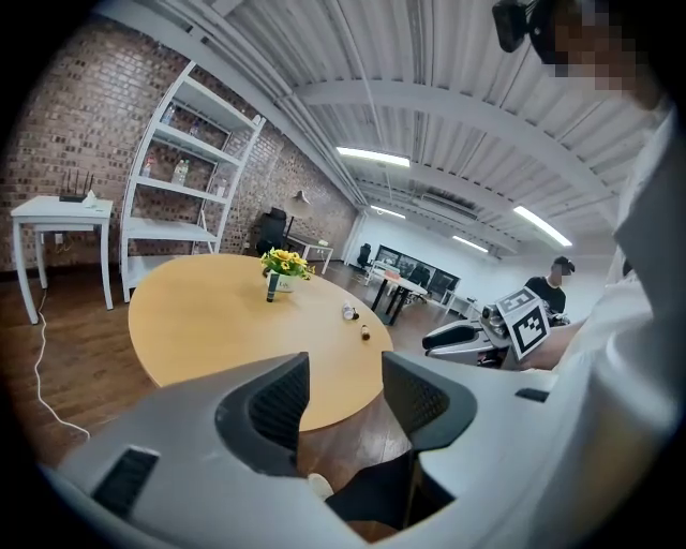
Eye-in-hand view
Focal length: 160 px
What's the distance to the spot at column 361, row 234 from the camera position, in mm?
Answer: 5971 mm
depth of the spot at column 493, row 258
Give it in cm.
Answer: 446.6 cm
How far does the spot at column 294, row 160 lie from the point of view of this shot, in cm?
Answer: 267.6 cm
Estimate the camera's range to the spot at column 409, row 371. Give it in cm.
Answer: 7.6 cm
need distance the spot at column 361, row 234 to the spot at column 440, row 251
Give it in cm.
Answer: 286.0 cm
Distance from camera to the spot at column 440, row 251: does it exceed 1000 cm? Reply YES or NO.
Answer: NO
